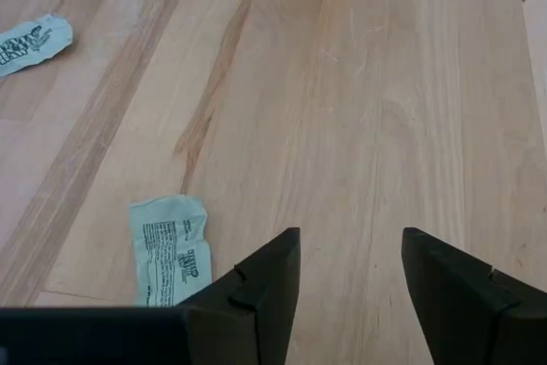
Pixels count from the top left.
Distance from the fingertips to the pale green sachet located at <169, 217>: 9 cm.
